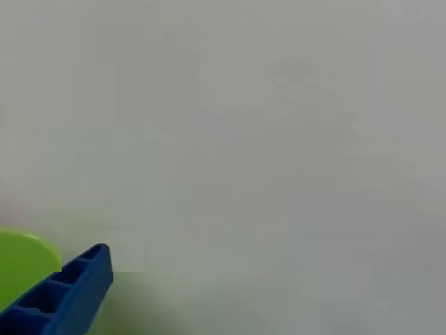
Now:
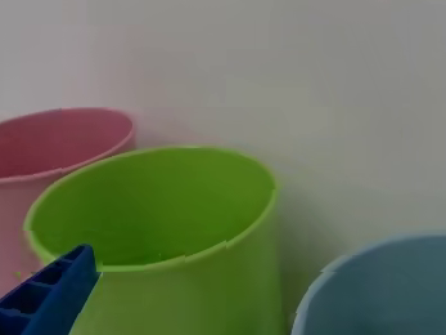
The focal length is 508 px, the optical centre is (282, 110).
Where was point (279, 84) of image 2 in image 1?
[89, 142]
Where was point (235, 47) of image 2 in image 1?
[33, 94]
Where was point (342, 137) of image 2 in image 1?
[167, 208]
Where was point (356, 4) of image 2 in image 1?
[161, 52]
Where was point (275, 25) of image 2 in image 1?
[73, 71]
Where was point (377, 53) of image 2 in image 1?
[192, 114]
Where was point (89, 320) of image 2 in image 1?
out of view
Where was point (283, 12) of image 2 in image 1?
[79, 56]
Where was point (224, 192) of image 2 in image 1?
[26, 281]
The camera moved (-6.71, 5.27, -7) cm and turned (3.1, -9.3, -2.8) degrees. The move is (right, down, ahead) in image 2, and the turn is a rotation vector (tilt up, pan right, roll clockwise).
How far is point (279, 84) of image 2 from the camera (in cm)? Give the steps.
Match in image 1: (89, 142)
Lens distortion: small
Without the rotation = (89, 142) rotated by (-3.1, 9.3, 2.8) degrees = (176, 161)
Parallax in x = 176 - 279 = -103 px
Pixels from centre = 176 - 282 = -106 px
Depth = (focal length * move right - pixels from centre * move ahead) / parallax = (508 * (-6.71) - (-106) * (-7)) / (-103) = (-3408.68 - 742) / (-103) = -4150.68 / (-103) = 40.3 cm
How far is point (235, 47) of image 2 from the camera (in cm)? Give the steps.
Match in image 1: (33, 94)
Lens distortion: small
Without the rotation = (33, 94) rotated by (-3.1, 9.3, 2.8) degrees = (129, 112)
Parallax in x = 129 - 235 = -106 px
Pixels from centre = 129 - 282 = -153 px
Depth = (focal length * move right - pixels from centre * move ahead) / parallax = (508 * (-6.71) - (-153) * (-7)) / (-106) = (-3408.68 - 1071) / (-106) = -4479.68 / (-106) = 42.3 cm
